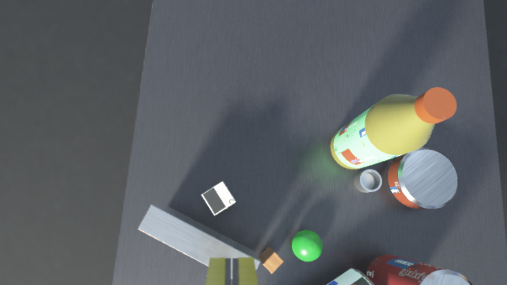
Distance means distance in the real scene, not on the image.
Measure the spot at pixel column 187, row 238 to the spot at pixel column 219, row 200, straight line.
5 cm
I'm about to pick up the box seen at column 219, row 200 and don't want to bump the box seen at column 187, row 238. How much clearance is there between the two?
2 cm
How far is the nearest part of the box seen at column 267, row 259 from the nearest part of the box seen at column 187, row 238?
1 cm
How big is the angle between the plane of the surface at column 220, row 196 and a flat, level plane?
0°
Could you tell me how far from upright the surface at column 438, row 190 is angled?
90°
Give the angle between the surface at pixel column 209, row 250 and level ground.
0°
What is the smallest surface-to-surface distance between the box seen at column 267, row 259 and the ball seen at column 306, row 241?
2 cm
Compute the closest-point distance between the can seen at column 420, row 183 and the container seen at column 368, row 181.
2 cm
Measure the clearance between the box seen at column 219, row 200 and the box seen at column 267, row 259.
8 cm
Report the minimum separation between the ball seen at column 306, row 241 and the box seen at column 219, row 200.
9 cm
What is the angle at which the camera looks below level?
76°
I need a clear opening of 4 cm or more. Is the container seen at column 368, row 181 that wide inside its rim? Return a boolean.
False
